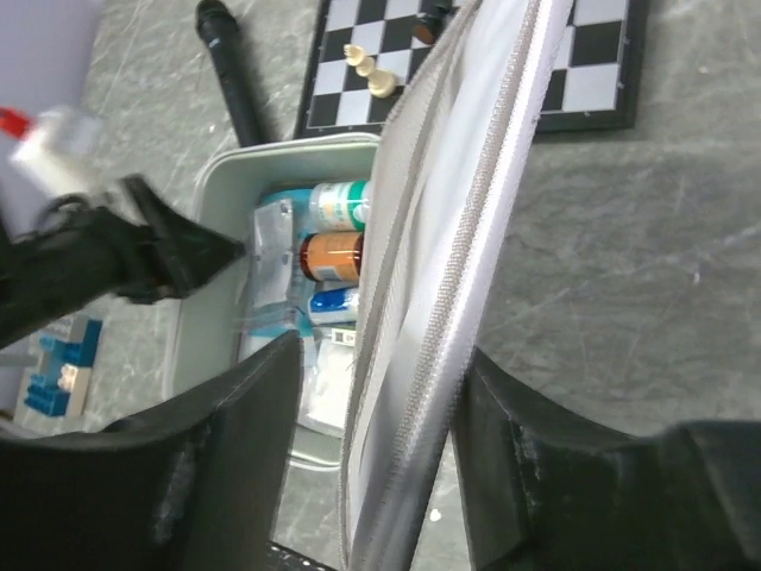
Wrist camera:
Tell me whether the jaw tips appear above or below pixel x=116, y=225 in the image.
below
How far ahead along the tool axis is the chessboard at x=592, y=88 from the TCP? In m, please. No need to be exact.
0.26 m
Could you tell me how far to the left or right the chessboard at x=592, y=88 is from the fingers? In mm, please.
156 mm to the right
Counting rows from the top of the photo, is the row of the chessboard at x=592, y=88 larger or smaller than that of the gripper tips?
smaller
